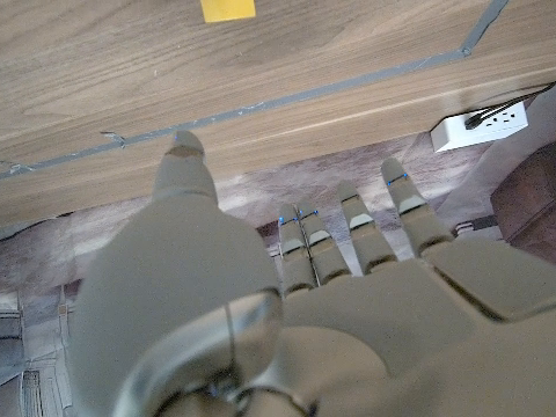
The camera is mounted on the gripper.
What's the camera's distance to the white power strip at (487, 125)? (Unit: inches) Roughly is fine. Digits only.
18

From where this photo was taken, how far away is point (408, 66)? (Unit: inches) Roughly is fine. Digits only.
12

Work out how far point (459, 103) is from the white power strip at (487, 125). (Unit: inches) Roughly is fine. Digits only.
3

